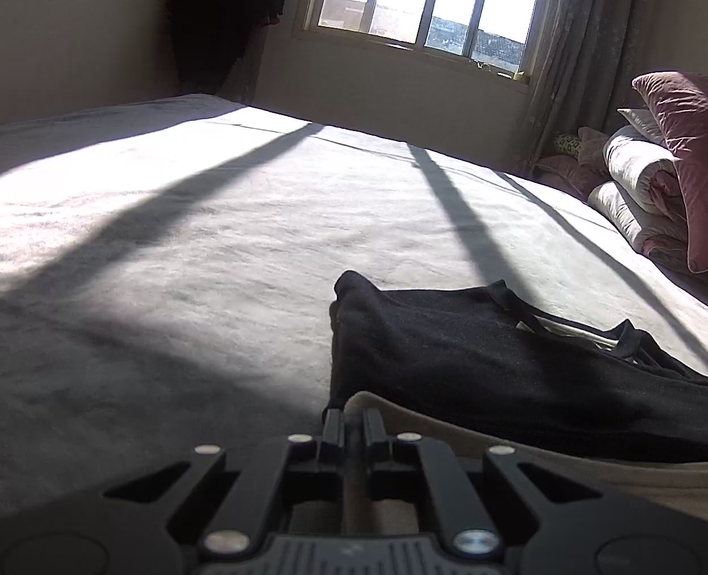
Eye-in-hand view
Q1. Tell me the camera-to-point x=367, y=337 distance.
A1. 9.4 in.

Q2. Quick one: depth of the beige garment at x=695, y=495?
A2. 6.6 in.

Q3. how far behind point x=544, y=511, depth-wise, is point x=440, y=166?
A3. 41.0 in.

